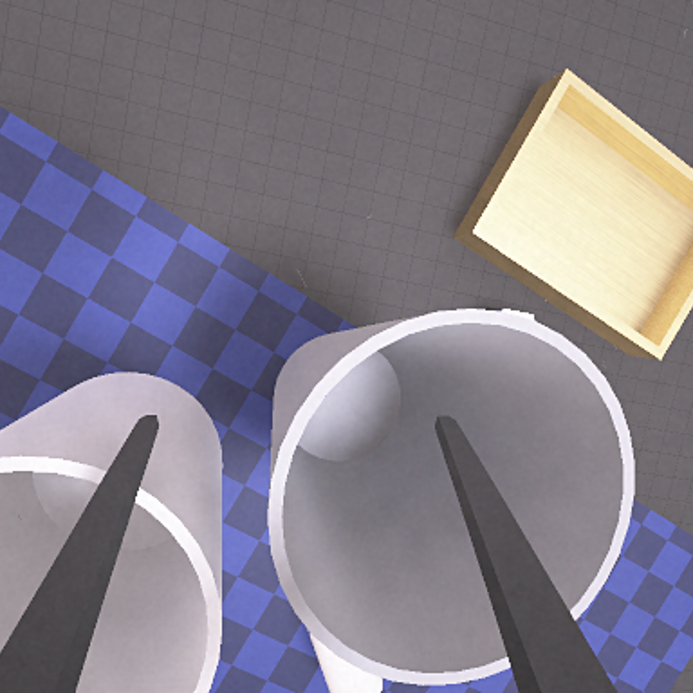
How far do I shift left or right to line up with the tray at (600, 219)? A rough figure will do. right: 15 centimeters
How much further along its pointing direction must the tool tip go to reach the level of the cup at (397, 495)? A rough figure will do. approx. 4 centimeters
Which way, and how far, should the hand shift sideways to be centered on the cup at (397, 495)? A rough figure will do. right: 4 centimeters
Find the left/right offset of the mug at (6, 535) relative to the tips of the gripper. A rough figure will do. left: 10 centimeters
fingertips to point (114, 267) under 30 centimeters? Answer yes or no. yes
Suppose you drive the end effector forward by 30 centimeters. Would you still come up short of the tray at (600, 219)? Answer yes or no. no
